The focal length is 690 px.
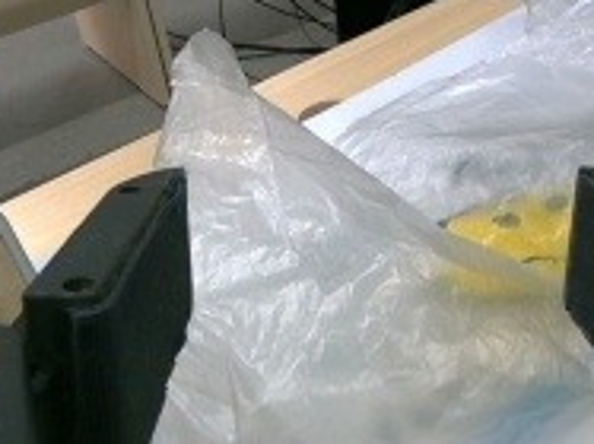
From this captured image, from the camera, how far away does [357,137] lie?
402mm

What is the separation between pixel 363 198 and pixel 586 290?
151 mm

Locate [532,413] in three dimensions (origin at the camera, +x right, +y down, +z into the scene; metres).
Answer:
(0.095, 0.077, 0.279)

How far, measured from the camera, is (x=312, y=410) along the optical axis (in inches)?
8.32

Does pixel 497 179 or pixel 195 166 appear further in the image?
pixel 497 179

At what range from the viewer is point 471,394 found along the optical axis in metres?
0.226

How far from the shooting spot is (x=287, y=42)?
6.719 feet

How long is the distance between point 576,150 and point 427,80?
0.637 ft

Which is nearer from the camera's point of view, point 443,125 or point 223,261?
point 223,261

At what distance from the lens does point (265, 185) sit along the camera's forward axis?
0.864 feet

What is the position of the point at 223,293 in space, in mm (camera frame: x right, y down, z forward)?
(-24, 23, 233)

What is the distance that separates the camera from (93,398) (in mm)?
72

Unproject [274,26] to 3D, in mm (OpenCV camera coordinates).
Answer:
(-68, -610, 2115)

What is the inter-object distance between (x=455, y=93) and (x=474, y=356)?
0.761 feet

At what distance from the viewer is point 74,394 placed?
72 mm

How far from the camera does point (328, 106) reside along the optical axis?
511mm

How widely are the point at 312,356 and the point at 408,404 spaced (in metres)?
0.034

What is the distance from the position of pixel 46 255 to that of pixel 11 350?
1.179 ft

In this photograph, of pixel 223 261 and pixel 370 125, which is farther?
pixel 370 125

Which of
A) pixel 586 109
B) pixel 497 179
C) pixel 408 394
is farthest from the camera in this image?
pixel 586 109

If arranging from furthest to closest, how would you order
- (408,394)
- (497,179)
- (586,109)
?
1. (586,109)
2. (497,179)
3. (408,394)

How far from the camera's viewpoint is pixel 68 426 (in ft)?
0.242

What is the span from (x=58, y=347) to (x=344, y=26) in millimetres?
1582
